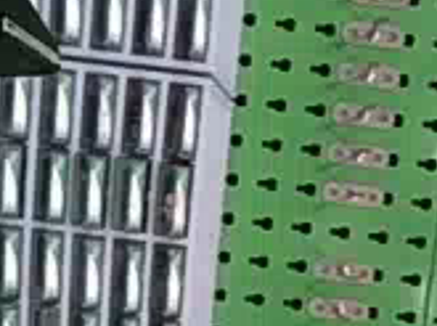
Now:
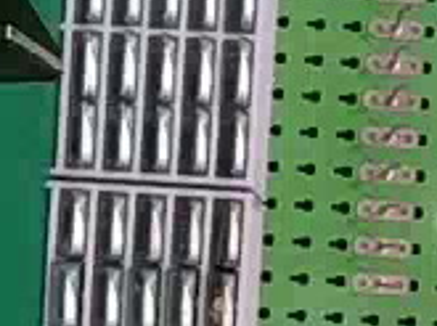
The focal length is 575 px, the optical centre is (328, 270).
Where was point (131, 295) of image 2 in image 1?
[76, 183]
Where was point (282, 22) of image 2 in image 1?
out of view
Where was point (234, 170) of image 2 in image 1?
[192, 52]
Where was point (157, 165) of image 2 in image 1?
[108, 41]
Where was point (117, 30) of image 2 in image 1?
out of view
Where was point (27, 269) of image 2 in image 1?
out of view
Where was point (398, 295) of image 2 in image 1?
[371, 208]
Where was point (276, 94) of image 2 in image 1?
out of view
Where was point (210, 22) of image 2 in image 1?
out of view
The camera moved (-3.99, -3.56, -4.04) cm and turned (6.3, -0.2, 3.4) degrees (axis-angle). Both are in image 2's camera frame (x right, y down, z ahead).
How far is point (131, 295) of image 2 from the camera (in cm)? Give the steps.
Match in image 1: (76, 183)
Lens distortion: small
With the camera's turn undone = (76, 183) rotated by (-6.3, 0.2, -3.4) degrees = (78, 262)
Shift in x = 78 - 131 = -53 px
Pixels from centre = 78 - 328 = -250 px
Depth = (focal length * move right - pixels from centre * move ahead) / shift = (575 * (-3.99) - (-250) * (-4.04)) / (-53) = (-2294.25 - 1010) / (-53) = -3304.25 / (-53) = 62.3 cm
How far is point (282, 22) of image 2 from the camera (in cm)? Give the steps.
Match in image 1: out of view, so can't triangulate
Estimated depth ~ 78.4 cm
